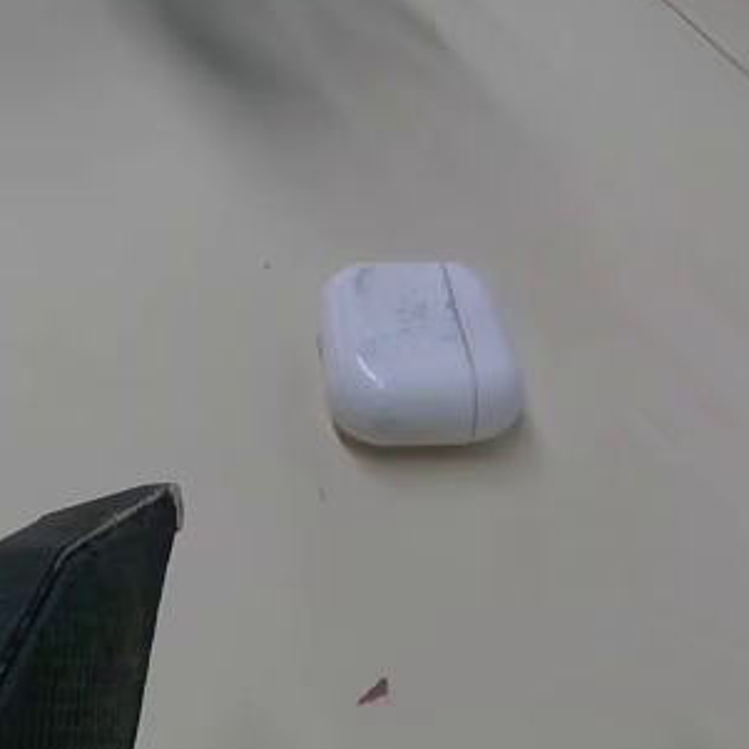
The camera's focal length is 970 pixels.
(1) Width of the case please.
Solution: around 1.7 inches
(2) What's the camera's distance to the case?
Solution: around 8.7 inches
